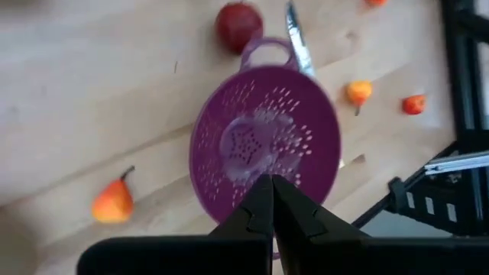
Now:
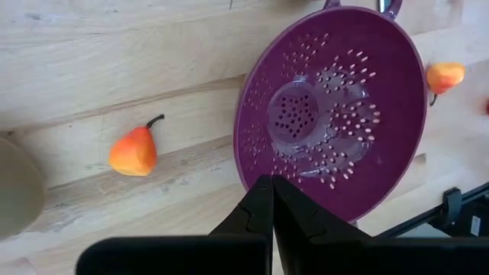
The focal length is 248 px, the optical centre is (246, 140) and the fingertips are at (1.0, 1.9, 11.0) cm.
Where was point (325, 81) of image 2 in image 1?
[263, 114]
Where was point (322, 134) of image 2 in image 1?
[271, 156]
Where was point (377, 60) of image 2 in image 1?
[297, 93]
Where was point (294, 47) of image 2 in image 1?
[230, 95]
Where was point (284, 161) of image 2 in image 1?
[243, 185]
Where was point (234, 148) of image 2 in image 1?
[193, 184]
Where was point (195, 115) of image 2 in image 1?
[160, 162]
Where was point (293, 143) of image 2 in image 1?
[247, 168]
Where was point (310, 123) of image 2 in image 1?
[259, 149]
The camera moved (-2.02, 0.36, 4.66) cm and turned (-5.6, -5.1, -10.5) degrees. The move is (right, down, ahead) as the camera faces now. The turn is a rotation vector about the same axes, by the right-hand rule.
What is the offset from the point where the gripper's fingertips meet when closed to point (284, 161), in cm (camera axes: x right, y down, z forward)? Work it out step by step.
Match in image 1: (243, 185)
Lens distortion: small
With the camera's turn undone = (243, 185) rotated by (5.6, 5.1, 10.5) degrees = (259, 161)
Shift in x = 259 - 284 = -25 px
Pixels from centre = 259 - 246 = 13 px
Depth = (focal length · move right - pixels from centre · move ahead) / shift = (248 · (-2.02) - 13 · 4.66) / (-25) = (-500.96 - 60.58) / (-25) = -561.54 / (-25) = 22.5 cm
Right of the camera = (x - centre x) · depth / focal length = (284 - 246) · 22.5 / 248 = 3.4 cm
Down from the camera = (y - centre y) · depth / focal length = (161 - 140) · 22.5 / 248 = 1.9 cm
From the fingertips = (right, down, depth) - fingertips = (3.4, 1.9, 22.5) - (1.0, 1.9, 11.0) = (2.4, 0.0, 11.5) cm
If I closed now, would that point be between the fingertips? no
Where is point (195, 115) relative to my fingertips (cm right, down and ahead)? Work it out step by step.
Match in image 1: (160, 162)
Lens distortion: small
With the camera's turn undone = (160, 162) rotated by (5.6, 5.1, 10.5) degrees = (184, 124)
Shift in x = 184 - 195 = -11 px
Pixels from centre = 184 - 246 = -62 px
Depth = (focal length · move right - pixels from centre · move ahead) / shift = (248 · (-2.02) - (-62) · 4.66) / (-11) = (-500.96 - (-288.92)) / (-11) = -212.04 / (-11) = 19.3 cm
Right of the camera = (x - centre x) · depth / focal length = (195 - 246) · 19.3 / 248 = -4.0 cm
Down from the camera = (y - centre y) · depth / focal length = (115 - 140) · 19.3 / 248 = -1.9 cm
From the fingertips = (right, down, depth) - fingertips = (-4.0, -1.9, 19.3) - (1.0, 1.9, 11.0) = (-5.0, -3.8, 8.3) cm
If I closed now, would that point be between the fingertips? no
